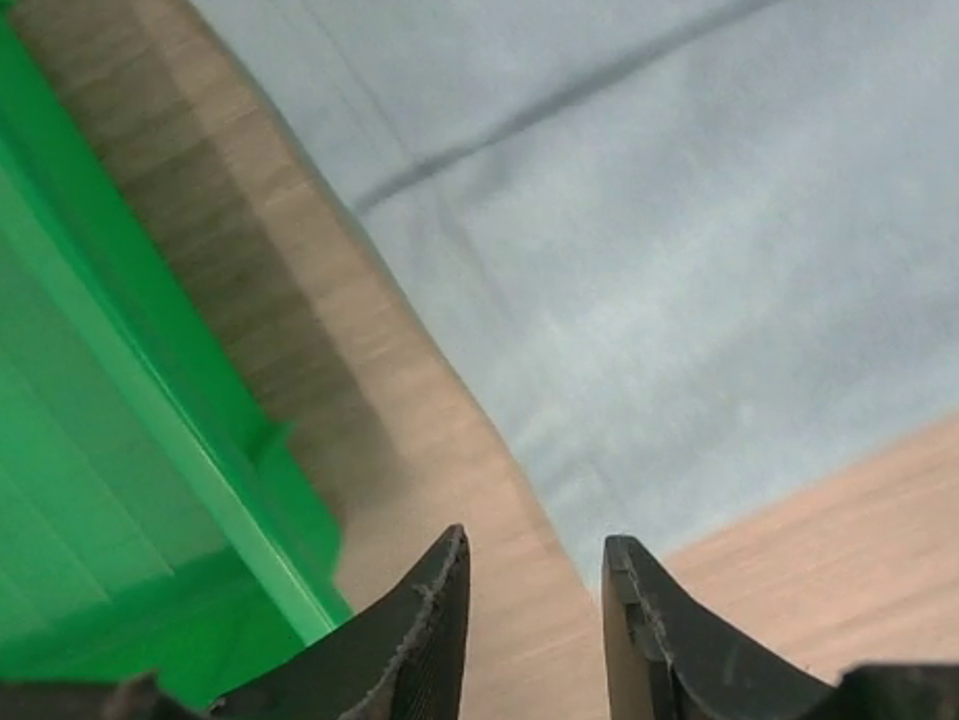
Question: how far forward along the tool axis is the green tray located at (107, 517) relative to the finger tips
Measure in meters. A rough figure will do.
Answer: 0.07 meters forward.

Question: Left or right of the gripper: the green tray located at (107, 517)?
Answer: Left, I think.

